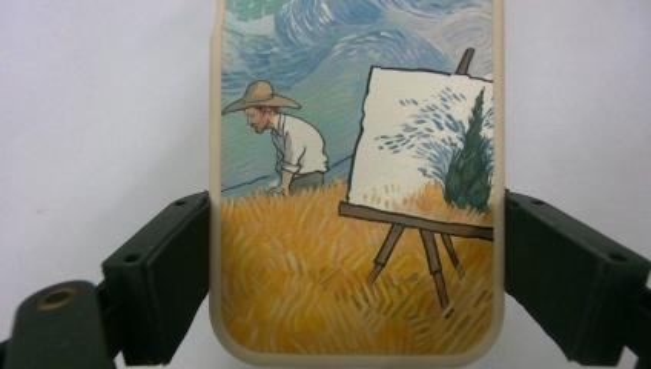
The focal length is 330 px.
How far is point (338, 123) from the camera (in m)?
0.081
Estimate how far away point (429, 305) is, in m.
0.080
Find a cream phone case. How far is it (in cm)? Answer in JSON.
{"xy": [358, 83], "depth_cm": 8.1}
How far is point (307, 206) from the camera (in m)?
0.080
